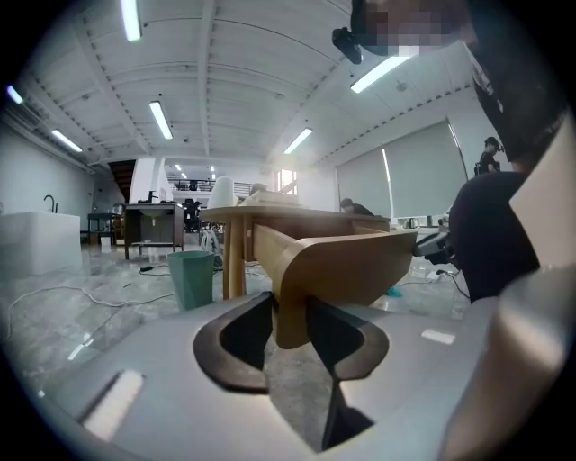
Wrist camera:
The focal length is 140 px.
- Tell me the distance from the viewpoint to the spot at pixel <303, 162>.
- 487 centimeters
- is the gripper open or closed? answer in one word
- open
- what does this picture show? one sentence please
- a fisheye view from a gripper with dark fingertips at the front of a wooden drawer that's pulled out of a table, in a big bright room.
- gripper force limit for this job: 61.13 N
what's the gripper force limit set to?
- the gripper force limit is set to 61.13 N.
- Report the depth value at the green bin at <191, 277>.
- 50 centimeters
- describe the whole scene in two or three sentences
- the gripper is at the curved front of an open drawer on a light wooden table, with a green bin standing on the shiny grey floor beside it. a person in dark clothes is close by on the right, and a few other people are further back. the room is large and white, with strip lights on the ceiling, blinds on the right and more furniture in the background.
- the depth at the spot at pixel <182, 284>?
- 48 centimeters
